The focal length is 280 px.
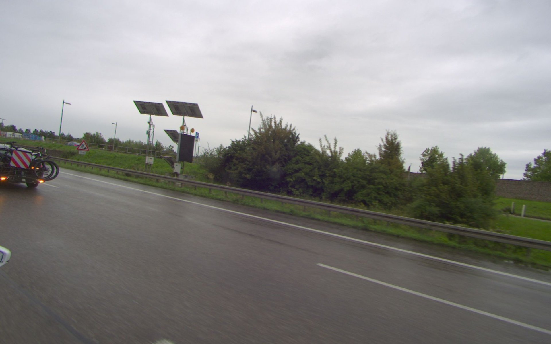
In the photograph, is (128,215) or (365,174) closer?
(128,215)

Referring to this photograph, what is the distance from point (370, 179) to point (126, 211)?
1344cm

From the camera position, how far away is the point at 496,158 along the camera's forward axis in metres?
53.6

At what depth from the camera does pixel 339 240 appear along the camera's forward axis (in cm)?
860

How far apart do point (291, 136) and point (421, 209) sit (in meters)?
10.4

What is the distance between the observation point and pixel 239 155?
21.1 meters

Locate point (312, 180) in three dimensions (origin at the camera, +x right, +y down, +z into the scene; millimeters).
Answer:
(2455, 33, 19146)

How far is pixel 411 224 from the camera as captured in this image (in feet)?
37.8

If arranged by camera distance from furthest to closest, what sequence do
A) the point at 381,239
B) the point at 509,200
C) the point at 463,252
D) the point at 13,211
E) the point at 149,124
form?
the point at 509,200 → the point at 149,124 → the point at 463,252 → the point at 381,239 → the point at 13,211

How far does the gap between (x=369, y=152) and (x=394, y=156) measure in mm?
1669

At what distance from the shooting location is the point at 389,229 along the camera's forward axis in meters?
11.8

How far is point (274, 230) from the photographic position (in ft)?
28.3

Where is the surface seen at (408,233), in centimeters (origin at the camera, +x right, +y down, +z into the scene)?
(528, 208, 1139)

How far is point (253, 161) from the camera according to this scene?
19.8 meters

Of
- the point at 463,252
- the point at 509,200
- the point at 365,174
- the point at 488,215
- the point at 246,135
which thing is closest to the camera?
the point at 463,252

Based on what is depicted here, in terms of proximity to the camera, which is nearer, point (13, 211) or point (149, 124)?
point (13, 211)

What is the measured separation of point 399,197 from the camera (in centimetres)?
1728

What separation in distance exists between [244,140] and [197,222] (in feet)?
48.3

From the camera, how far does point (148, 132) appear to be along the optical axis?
24417 mm

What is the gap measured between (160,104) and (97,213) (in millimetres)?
19039

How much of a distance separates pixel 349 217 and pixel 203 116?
1394 cm

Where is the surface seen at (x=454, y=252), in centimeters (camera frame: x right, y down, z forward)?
(638, 250, 1018)

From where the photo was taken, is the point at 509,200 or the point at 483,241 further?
the point at 509,200
